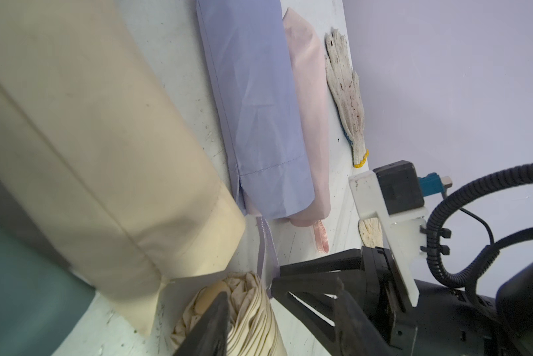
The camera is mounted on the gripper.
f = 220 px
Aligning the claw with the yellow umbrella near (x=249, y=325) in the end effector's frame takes 23mm left and 51mm down.
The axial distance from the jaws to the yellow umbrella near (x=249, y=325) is 22mm.
